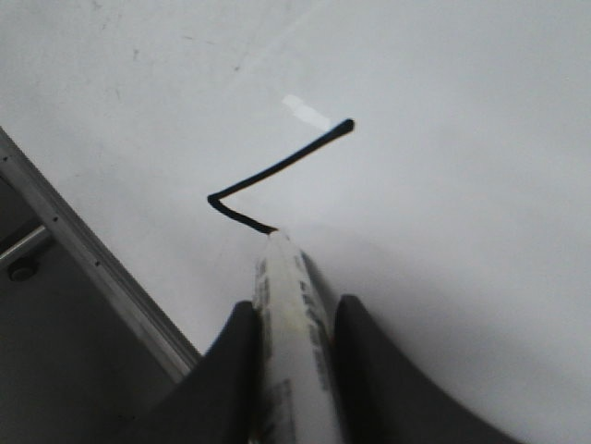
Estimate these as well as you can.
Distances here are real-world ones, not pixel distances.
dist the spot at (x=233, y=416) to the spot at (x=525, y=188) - 9 centimeters
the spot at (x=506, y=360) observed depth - 12 centimeters
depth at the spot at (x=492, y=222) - 12 centimeters
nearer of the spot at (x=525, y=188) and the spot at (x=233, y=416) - The spot at (x=233, y=416)
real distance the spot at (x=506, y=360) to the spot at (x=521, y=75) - 7 centimeters
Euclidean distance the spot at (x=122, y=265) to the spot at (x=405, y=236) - 14 centimeters
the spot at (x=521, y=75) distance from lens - 11 centimeters
